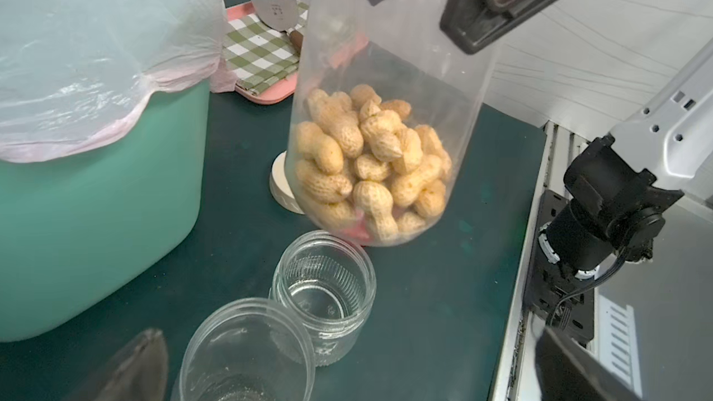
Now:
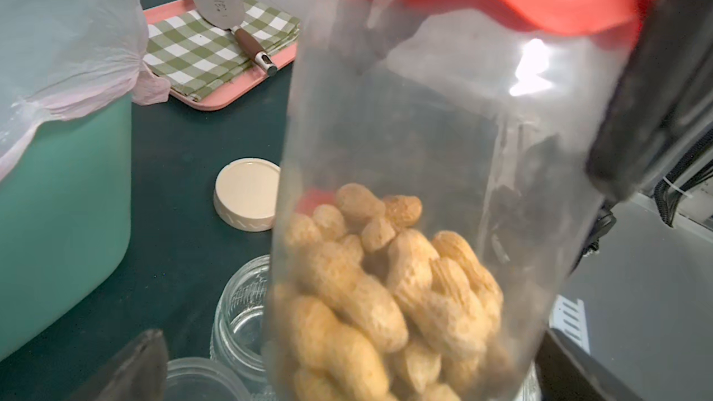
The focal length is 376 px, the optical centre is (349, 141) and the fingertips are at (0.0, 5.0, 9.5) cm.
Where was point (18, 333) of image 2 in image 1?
[112, 280]
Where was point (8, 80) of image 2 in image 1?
[131, 56]
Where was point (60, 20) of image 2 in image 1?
[169, 9]
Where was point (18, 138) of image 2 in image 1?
[137, 103]
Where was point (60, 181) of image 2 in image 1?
[156, 147]
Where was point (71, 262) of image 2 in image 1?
[154, 222]
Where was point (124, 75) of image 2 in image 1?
[210, 60]
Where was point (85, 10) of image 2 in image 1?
[187, 3]
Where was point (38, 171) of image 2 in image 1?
[147, 135]
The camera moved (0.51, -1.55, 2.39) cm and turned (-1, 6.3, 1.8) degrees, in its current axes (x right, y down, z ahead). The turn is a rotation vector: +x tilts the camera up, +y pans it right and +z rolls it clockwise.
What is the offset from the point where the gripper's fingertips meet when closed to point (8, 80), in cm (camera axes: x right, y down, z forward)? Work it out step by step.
Same point in image 1: (131, 56)
Lens distortion: small
Without the rotation = (131, 56) rotated by (1, -6.3, -1.8) degrees = (68, 51)
Disparity in x = 68 - 8 = 60 px
Pixels from centre = 68 - 349 = -281 px
Depth = (focal length * move right - pixels from centre * move ahead) / disparity = (376 * 0.51 - (-281) * 2.39) / 60 = (191.76 - (-671.59)) / 60 = 863.35 / 60 = 14.4 cm
Right of the camera = (x - centre x) * depth / focal length = (8 - 349) * 14.4 / 376 = -13.1 cm
Down from the camera = (y - centre y) * depth / focal length = (80 - 141) * 14.4 / 376 = -2.3 cm
From the fingertips = (right, down, depth) - fingertips = (-13.1, -2.3, 14.4) - (0.0, 5.0, 9.5) = (-13.1, -7.3, 4.9) cm
Would the fingertips close on that exact spot? no
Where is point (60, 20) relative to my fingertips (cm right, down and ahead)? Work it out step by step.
Same point in image 1: (169, 9)
Lens distortion: small
Without the rotation = (169, 9) rotated by (1, -6.3, -1.8) degrees = (109, 0)
Disparity in x = 109 - 60 = 49 px
Pixels from centre = 109 - 349 = -240 px
Depth = (focal length * move right - pixels from centre * move ahead) / disparity = (376 * 0.51 - (-240) * 2.39) / 49 = (191.76 - (-573.6)) / 49 = 765.36 / 49 = 15.6 cm
Right of the camera ~ -12.0 cm
Down from the camera ~ -4.7 cm
From the fingertips = (right, down, depth) - fingertips = (-12.0, -4.7, 15.6) - (0.0, 5.0, 9.5) = (-12.0, -9.7, 6.1) cm
Would the fingertips close on that exact spot? no
